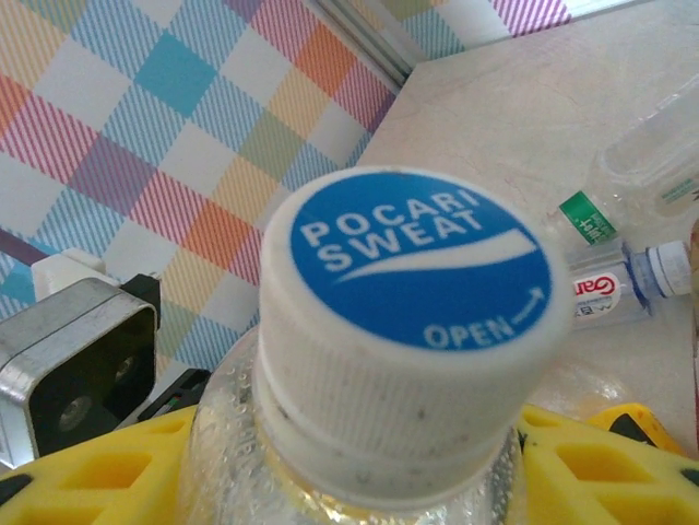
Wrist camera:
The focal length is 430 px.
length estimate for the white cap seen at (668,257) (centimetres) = 3.0
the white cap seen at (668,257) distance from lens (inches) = 9.9
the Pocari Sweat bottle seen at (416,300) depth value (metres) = 0.052
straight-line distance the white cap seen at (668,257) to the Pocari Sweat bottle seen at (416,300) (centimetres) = 27.1
